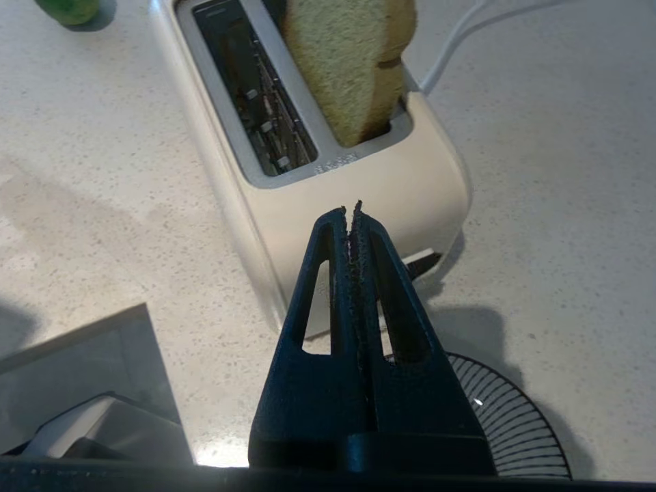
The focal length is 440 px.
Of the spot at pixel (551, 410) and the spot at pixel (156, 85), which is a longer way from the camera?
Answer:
spot at pixel (156, 85)
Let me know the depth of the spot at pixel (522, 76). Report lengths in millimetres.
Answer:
449
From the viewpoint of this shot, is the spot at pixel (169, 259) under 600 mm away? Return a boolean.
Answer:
True
